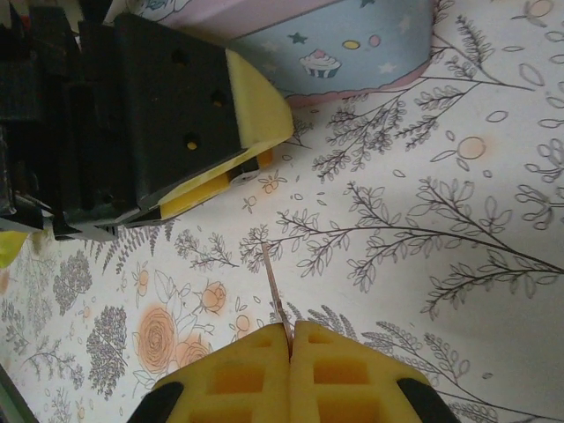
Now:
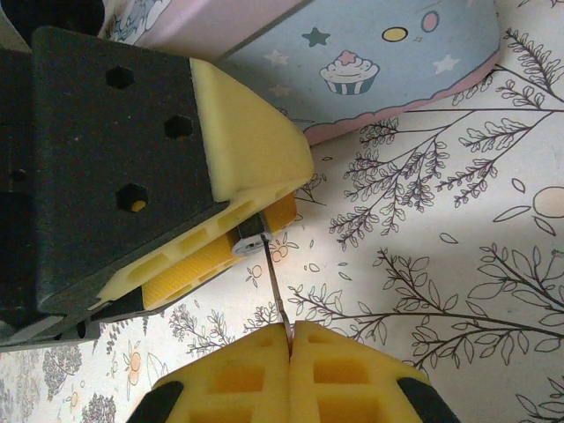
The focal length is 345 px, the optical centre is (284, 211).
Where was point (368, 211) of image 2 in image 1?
[343, 153]
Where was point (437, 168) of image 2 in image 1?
[397, 121]
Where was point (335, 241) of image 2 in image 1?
[316, 176]
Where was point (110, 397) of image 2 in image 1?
[121, 307]
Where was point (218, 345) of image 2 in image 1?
[217, 259]
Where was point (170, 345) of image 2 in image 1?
[175, 262]
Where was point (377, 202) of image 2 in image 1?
[350, 146]
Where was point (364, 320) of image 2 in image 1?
[333, 234]
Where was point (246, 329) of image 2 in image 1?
[241, 246]
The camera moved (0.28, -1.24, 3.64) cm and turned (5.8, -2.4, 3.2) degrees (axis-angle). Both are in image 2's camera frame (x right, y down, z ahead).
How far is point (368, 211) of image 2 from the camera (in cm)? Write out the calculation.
In image 1: (343, 153)
Lens distortion: small
Corrected for the turn = (343, 153) rotated by (-5.8, 2.4, -3.2) degrees = (355, 185)
Shift in y = 185 − 211 = -26 px
Pixels from centre = 185 − 211 = -26 px
Depth = (focal length × move down − pixels from centre × move ahead) / shift = (345 × (-1.24) − (-26) × 3.64) / (-26) = (-427.8 − (-94.64)) / (-26) = -333.16 / (-26) = 12.8 cm
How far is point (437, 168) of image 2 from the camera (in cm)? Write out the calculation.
In image 1: (397, 121)
Lens distortion: small
Corrected for the turn = (397, 121) rotated by (-5.8, 2.4, -3.2) degrees = (406, 150)
Shift in x = 406 − 437 = -31 px
Pixels from centre = 406 − 284 = 122 px
Depth = (focal length × move right − pixels from centre × move ahead) / shift = (345 × 0.28 − 122 × 3.64) / (-31) = (96.6 − 444.08) / (-31) = -347.48 / (-31) = 11.2 cm
